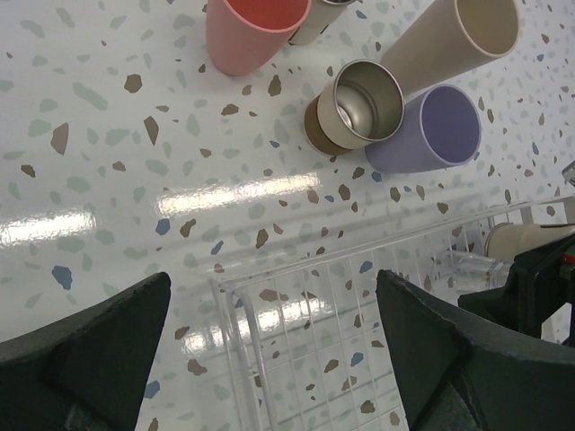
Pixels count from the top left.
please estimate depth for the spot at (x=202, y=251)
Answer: Roughly 33.4cm.
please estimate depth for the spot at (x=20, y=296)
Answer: Roughly 27.7cm.
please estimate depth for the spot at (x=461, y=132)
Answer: Roughly 35.5cm.
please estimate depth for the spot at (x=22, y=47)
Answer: Roughly 29.0cm.
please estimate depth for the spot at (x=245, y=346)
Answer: Roughly 34.4cm.
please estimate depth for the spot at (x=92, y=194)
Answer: Roughly 30.2cm.
